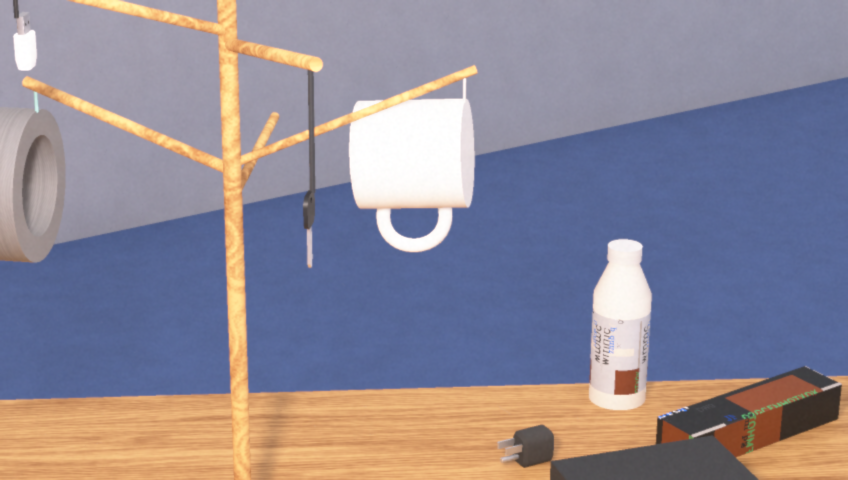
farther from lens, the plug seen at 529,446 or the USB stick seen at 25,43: the plug
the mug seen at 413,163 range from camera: 1.2 metres
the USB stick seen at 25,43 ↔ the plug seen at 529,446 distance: 0.6 metres
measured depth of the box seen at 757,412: 1.5 metres
